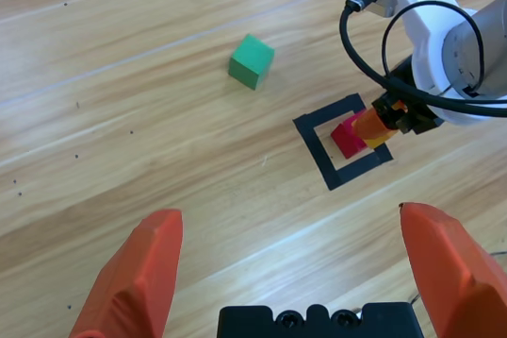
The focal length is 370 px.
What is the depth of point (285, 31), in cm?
50.2
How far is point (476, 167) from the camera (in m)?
0.510
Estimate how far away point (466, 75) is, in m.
0.270
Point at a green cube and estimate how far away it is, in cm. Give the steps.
Pixel: (253, 59)
Edges: (238, 80), (263, 43)
Size in pixels = sqrt((263 - 238)**2 + (80 - 43)**2) = 45 px
True size ~ 5.4 cm
Depth = focal length * true size / size in pixels = 370 * 5.4 / 45 = 44.4 cm
